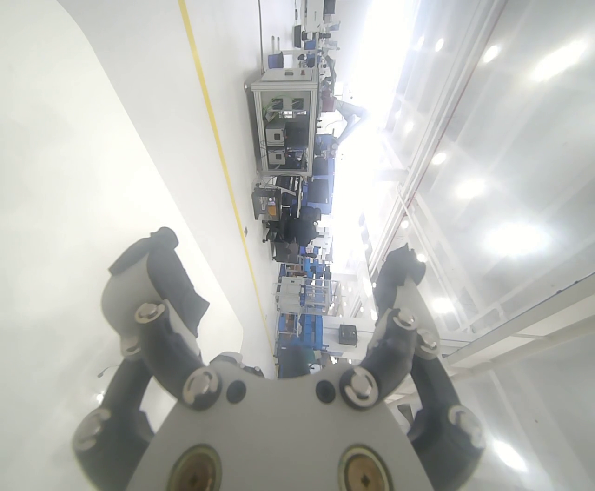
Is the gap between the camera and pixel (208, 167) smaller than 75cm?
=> No.
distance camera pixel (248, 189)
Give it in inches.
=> 116.7in.
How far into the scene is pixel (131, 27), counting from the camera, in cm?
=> 101.0cm.
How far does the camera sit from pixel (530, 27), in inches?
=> 126.8in.
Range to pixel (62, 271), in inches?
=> 9.9in.
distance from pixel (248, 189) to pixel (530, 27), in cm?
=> 505.7cm.
